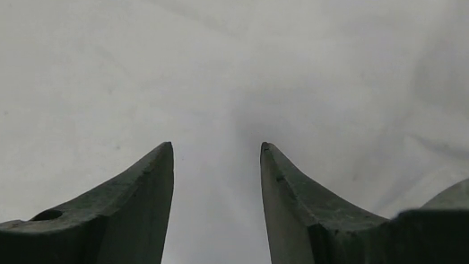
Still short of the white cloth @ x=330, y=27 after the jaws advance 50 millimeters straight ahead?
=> Yes
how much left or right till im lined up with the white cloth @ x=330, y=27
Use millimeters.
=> Right 69 millimeters
